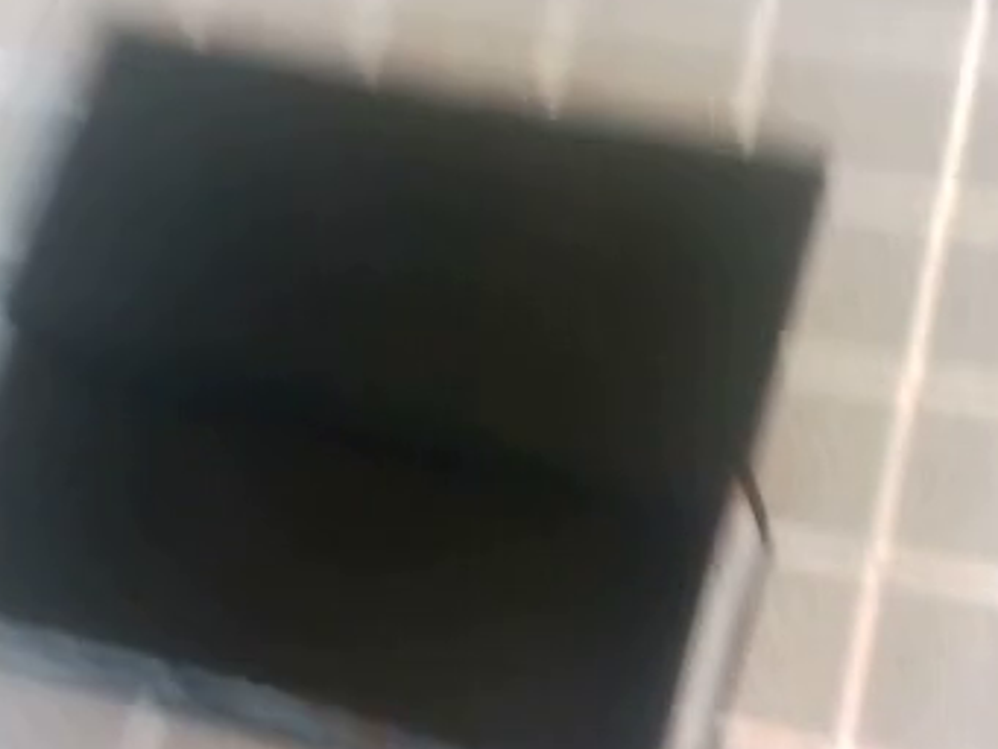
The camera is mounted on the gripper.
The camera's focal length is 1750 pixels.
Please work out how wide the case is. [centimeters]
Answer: 16.5 cm
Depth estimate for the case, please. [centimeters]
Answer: 35.2 cm
